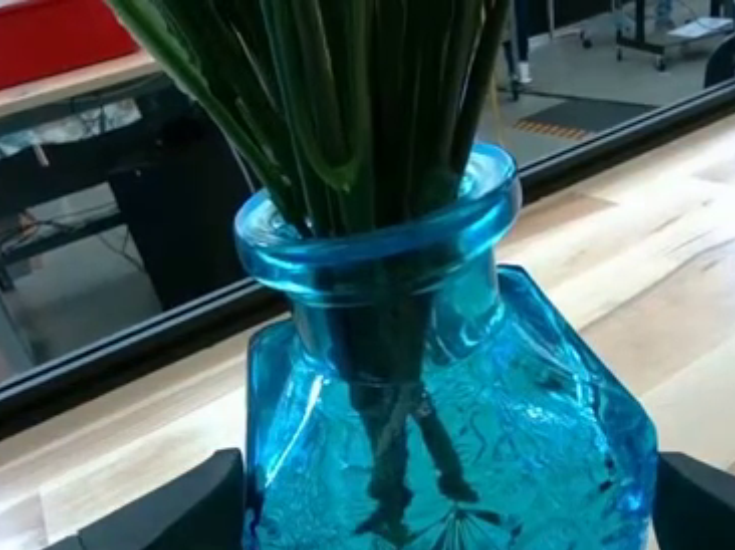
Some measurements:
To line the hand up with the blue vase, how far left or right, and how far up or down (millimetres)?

1 mm to the left, then 13 mm up

